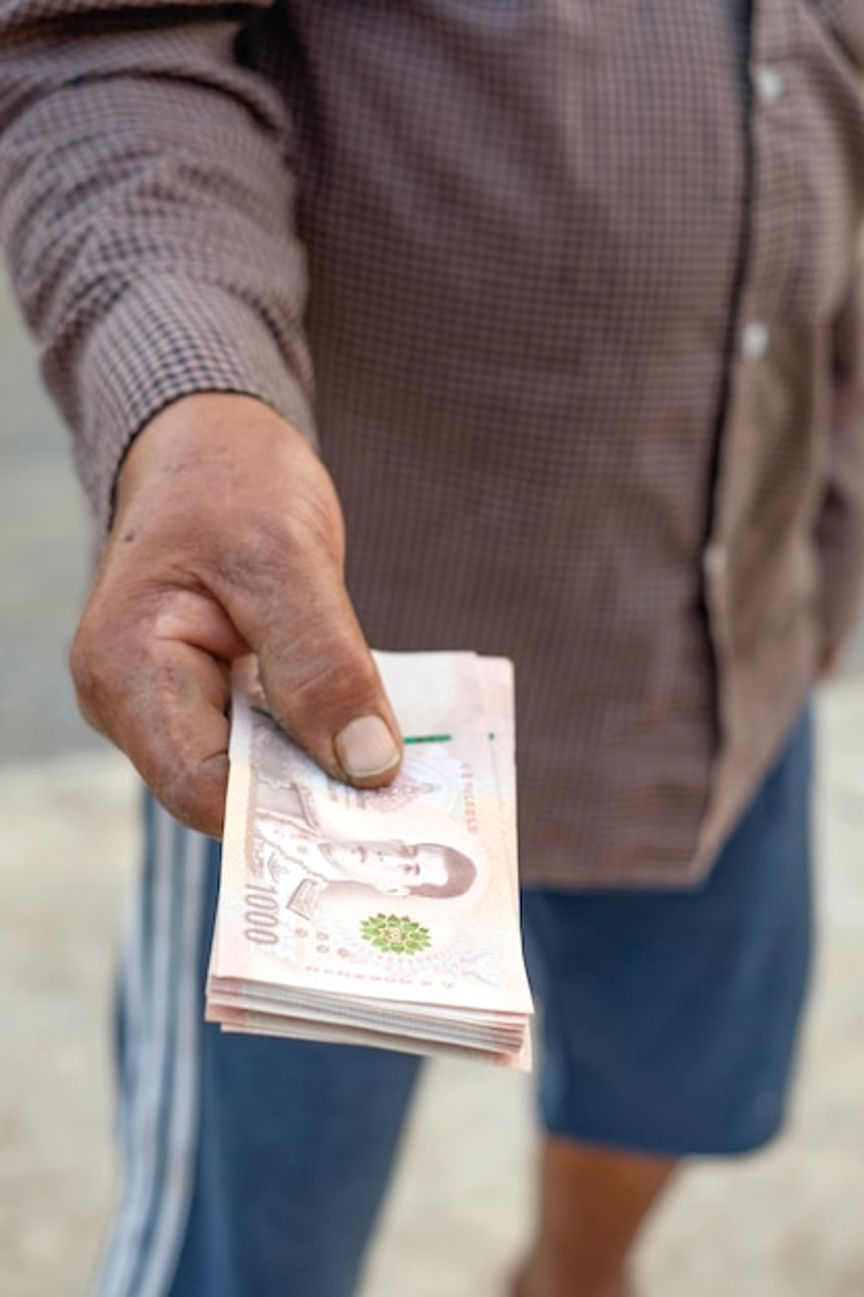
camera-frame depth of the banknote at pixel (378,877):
89.5 centimetres
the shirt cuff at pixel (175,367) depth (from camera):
95.6 centimetres
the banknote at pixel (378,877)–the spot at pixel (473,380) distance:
31.9 centimetres
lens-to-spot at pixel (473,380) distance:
115.4 centimetres
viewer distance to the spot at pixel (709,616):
124.2 centimetres
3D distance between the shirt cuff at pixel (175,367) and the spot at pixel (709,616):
36.4 centimetres
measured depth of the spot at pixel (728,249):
115.7 centimetres
